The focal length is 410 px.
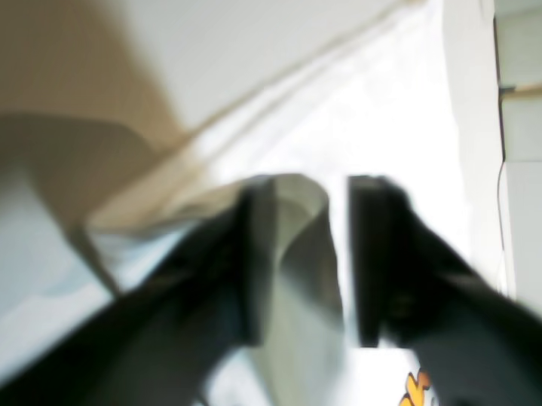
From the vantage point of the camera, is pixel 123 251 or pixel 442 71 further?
pixel 442 71

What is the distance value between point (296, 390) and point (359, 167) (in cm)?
12.6

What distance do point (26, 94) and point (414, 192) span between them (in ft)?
0.820

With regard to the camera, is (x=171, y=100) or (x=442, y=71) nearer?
(x=171, y=100)

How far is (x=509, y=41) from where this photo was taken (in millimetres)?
482

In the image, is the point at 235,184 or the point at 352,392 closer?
the point at 235,184

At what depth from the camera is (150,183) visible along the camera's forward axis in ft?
0.455

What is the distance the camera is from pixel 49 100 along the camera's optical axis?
117 mm

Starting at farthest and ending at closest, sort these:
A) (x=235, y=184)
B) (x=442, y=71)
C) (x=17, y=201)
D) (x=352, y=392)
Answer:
1. (x=442, y=71)
2. (x=352, y=392)
3. (x=235, y=184)
4. (x=17, y=201)

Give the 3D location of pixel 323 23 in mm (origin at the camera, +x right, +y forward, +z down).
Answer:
(27, 209, -90)

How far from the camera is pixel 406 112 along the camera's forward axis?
28.4cm

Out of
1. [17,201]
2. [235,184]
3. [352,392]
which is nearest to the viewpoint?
[17,201]

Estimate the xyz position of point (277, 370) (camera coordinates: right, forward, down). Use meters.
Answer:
(0.004, 0.185, 0.077)

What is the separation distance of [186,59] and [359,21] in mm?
129

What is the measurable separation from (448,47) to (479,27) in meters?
0.109

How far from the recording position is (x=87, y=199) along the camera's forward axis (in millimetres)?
124

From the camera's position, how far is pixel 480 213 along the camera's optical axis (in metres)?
0.437

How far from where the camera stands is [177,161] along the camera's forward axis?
146 mm

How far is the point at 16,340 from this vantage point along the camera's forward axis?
0.111 m

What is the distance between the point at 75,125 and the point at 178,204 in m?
0.040

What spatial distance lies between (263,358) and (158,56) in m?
0.126

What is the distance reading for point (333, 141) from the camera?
0.709ft

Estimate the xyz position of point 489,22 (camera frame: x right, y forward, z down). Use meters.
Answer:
(0.250, 0.448, -0.207)
